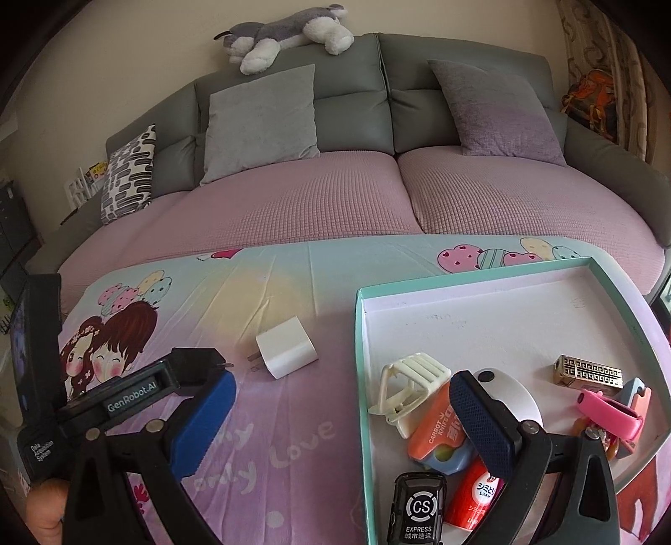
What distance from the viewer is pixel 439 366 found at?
0.141 meters

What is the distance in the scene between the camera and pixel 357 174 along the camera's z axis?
0.541 metres

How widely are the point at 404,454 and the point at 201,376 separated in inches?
6.81

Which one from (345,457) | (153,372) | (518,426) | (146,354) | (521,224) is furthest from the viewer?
(521,224)

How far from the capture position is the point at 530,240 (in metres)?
0.282

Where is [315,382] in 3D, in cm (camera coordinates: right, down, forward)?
(-1.9, 7.1, 20.1)

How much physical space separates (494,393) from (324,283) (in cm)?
20.7

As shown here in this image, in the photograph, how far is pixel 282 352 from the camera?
20.0 centimetres

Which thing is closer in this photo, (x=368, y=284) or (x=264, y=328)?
(x=264, y=328)

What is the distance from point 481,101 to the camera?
51.1cm

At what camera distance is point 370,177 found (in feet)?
1.723

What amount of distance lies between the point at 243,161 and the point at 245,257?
502 mm

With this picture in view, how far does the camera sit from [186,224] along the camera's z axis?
0.505 metres

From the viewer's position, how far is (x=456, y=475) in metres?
0.123

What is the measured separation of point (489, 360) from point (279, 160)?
0.728 meters

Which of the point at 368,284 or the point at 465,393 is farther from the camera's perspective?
the point at 368,284

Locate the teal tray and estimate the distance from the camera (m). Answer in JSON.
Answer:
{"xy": [360, 356], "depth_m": 0.179}

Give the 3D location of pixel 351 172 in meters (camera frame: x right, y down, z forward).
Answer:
(0.027, -0.281, 0.543)
